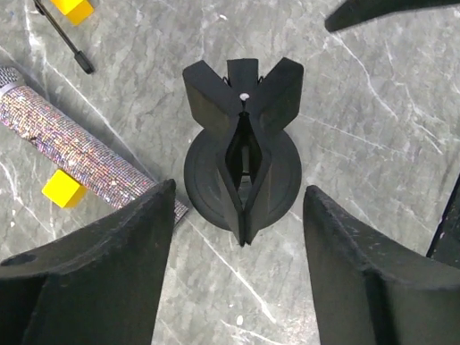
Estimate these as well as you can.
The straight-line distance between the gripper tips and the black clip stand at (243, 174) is 0.8 cm.
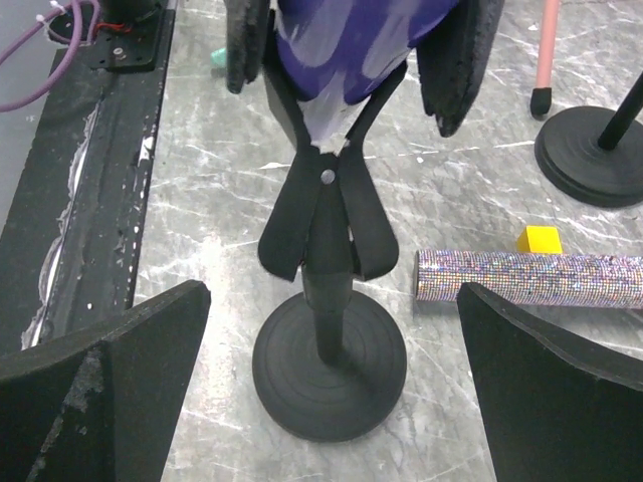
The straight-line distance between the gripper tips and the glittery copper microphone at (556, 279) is 22.4 cm.
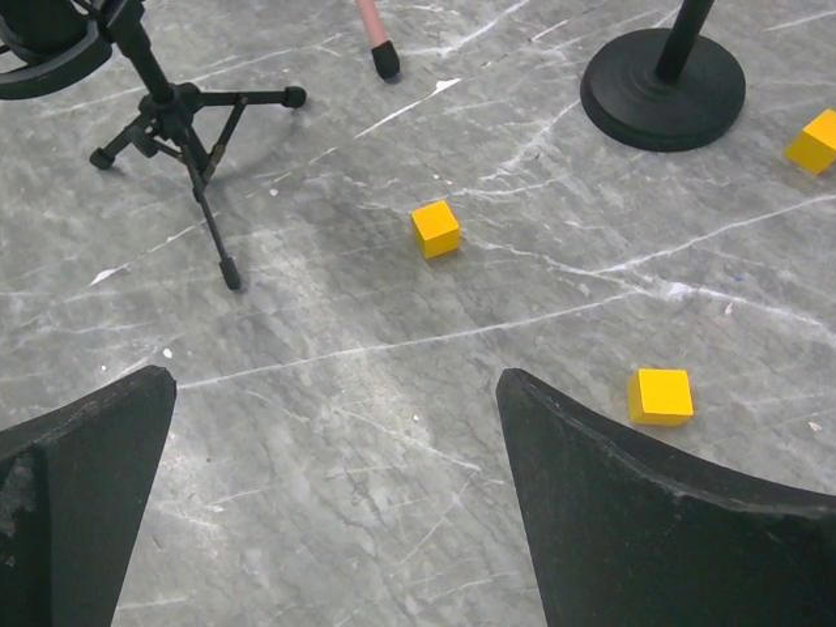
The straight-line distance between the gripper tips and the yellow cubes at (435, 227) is 23.7 cm.
